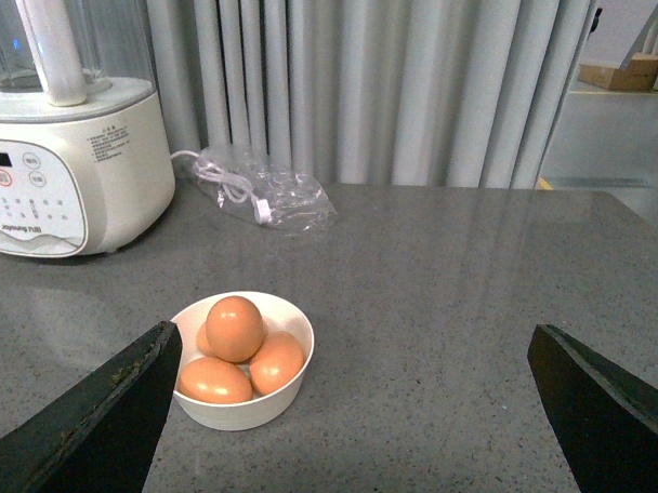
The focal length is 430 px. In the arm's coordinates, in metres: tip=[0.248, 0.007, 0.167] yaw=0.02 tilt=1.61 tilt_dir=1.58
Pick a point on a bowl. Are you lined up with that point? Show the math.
Bowl: at (237, 412)
Where the gripper would land if it went straight down: below the picture
Error right in the picture ≈ -0.062 m
Error up in the picture ≈ 0.120 m
Picture right, in the arm's axes = (cos(yaw), sin(yaw)) = (cos(0.02), sin(0.02)) = (1.000, 0.020)
Picture up, in the arm's axes = (-sin(yaw), cos(yaw)) = (-0.020, 1.000)
Move = error right · picture right + error up · picture up = -0.062 · (1.000, 0.020) + 0.120 · (-0.020, 1.000) = (-0.064, 0.119) m
Target = tip + move = (0.248, 0.007) + (-0.064, 0.119) = (0.184, 0.126) m
Length of the move = √((-0.064)² + 0.119²) = 0.135 m
Lined up (within 0.02 m)? 0.135 ≥ 0.02, so no
